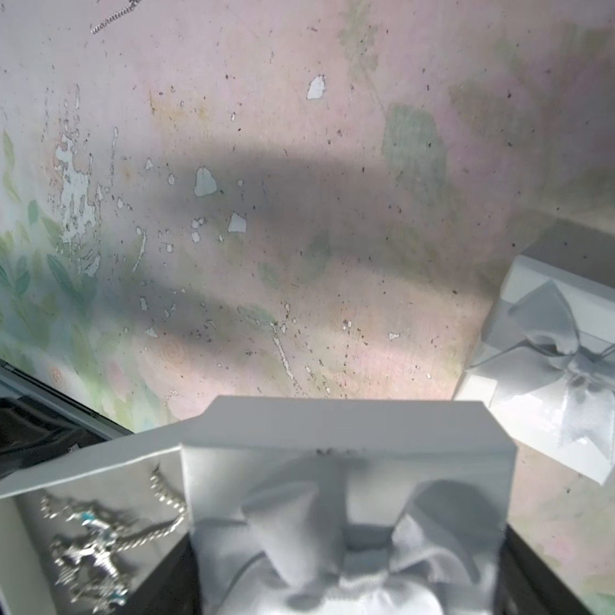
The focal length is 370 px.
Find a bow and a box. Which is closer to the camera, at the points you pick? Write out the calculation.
Bow: pixel (292, 532), depth ~ 7.4 cm
Box: pixel (610, 315), depth ~ 14.7 cm
Depths: 7.4 < 14.7
Closer to the camera: bow
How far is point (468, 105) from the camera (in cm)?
17.9
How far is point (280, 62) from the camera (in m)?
0.21
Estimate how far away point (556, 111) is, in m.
0.17
